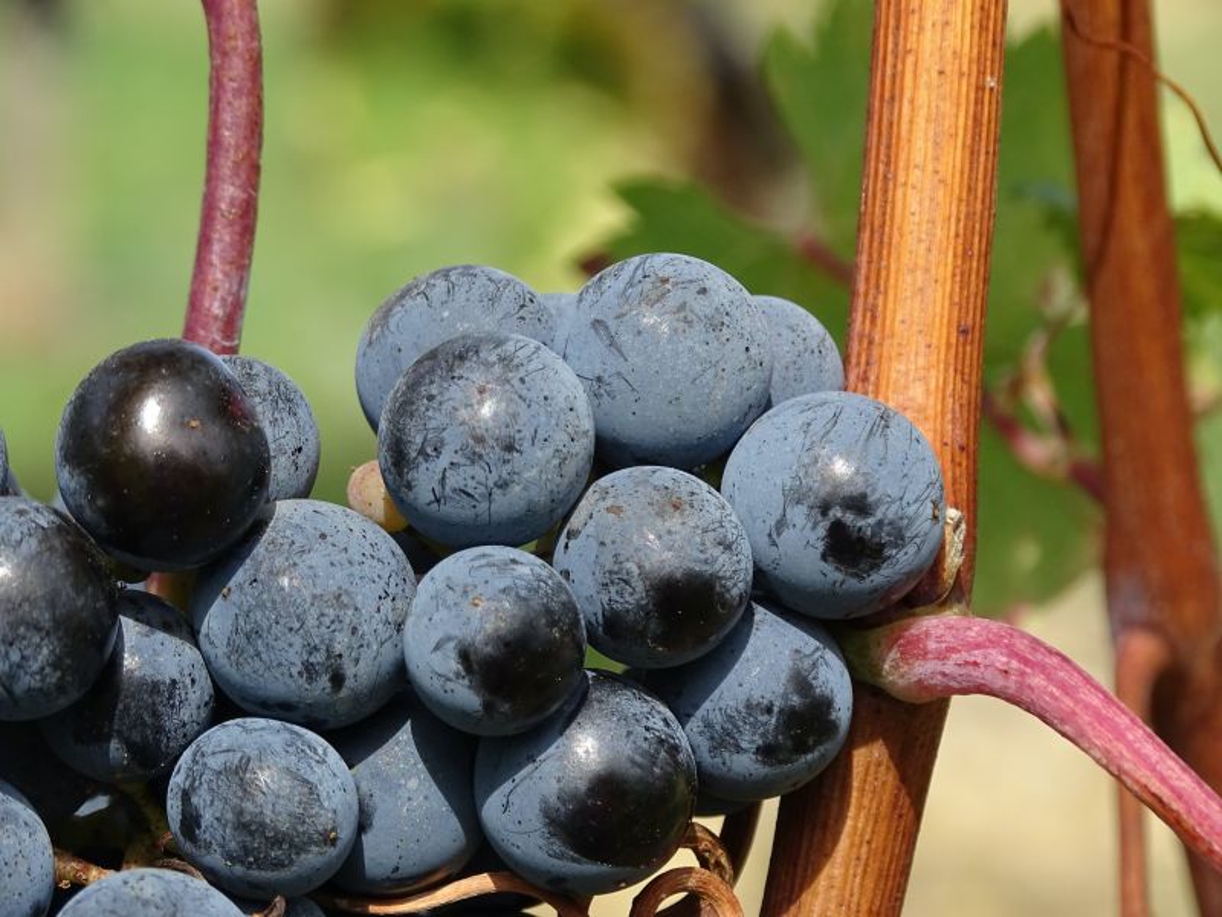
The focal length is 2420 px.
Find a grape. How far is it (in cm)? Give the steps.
Location: (837, 503)
Edges: (787, 401), (886, 604)
Size in the image = √((886 − 787)² + (604 − 401)²) = 226 px
True size ≈ 1.5 cm
Distance = focal length × true size / size in the image = 2420 × 1.5 / 226 = 16.1 cm
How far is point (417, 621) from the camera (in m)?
0.154
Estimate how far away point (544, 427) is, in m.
0.155
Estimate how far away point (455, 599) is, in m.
0.153
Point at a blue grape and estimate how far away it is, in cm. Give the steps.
Location: (162, 454)
Edges: (141, 344), (184, 567)
Size in the image = √((184 − 141)² + (567 − 344)²) = 227 px
True size ≈ 1.4 cm
Distance = focal length × true size / size in the image = 2420 × 1.4 / 227 = 14.9 cm
